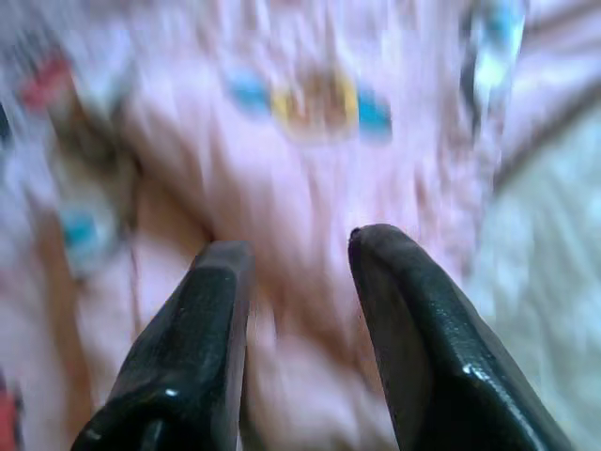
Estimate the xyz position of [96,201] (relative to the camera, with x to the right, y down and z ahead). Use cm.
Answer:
(-13.2, -1.4, 24.3)

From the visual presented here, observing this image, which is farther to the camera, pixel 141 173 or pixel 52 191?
pixel 52 191

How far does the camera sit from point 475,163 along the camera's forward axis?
0.250 meters

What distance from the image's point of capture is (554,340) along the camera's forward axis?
0.840ft

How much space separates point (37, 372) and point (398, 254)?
0.865 feet

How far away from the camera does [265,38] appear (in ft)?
1.078

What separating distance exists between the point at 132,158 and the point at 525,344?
30.0 cm

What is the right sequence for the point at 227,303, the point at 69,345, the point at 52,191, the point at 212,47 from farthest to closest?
the point at 212,47
the point at 52,191
the point at 69,345
the point at 227,303

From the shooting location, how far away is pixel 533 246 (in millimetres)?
282

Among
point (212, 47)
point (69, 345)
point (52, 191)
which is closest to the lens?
point (69, 345)

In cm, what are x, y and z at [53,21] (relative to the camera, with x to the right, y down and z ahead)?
(-23.0, -19.0, 34.8)

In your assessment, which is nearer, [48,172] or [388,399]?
[388,399]

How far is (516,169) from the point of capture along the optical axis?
0.308m

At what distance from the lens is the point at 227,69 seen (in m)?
0.278

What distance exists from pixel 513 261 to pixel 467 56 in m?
0.158

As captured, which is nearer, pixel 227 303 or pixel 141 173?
pixel 227 303

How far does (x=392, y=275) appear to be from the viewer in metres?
0.072

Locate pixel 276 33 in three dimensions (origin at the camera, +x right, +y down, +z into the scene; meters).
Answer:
(-0.020, -0.169, 0.330)

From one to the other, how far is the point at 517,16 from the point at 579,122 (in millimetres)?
113

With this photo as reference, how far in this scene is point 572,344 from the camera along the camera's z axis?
25.4 centimetres

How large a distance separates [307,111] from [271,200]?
0.300ft

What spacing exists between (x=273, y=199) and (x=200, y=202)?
45mm

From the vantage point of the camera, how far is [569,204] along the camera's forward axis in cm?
29.5
